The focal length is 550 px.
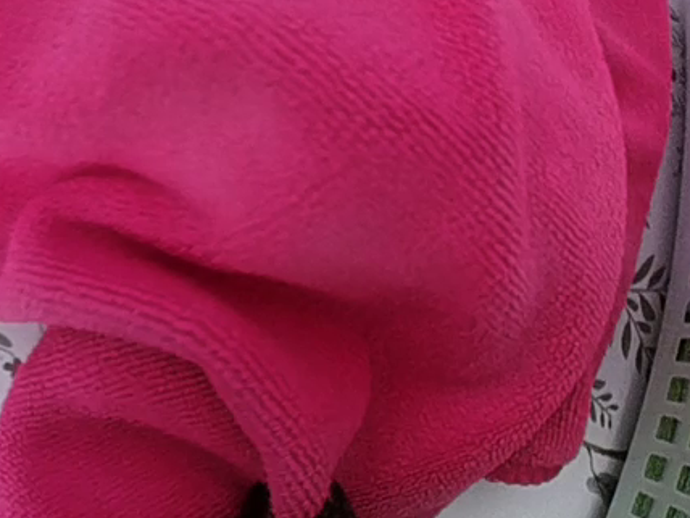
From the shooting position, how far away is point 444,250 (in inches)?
2.95

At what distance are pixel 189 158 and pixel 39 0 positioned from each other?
3.1 cm

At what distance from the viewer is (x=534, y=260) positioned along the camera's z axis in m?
0.082

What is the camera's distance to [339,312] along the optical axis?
8.2 cm

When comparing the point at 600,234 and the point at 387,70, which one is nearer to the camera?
the point at 387,70

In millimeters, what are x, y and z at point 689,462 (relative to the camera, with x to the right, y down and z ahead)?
(85, 51, 112)

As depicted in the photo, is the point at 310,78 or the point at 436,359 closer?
the point at 310,78

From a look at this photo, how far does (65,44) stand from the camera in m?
0.061

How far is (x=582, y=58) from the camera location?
0.096 m

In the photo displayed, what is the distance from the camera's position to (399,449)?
0.090 meters

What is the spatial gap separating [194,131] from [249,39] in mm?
14

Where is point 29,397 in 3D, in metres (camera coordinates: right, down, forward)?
(-0.048, 0.022, 0.074)

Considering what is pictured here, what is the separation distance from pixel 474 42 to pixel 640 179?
8.8 cm

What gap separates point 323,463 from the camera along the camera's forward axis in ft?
0.253

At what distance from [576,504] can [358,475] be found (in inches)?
3.55

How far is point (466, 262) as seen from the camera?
0.076 metres

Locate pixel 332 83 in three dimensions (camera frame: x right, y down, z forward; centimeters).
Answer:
(-0.1, -2.1, 6.4)

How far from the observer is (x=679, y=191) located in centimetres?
15.7

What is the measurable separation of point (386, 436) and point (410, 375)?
12 mm

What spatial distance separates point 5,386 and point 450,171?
85 mm
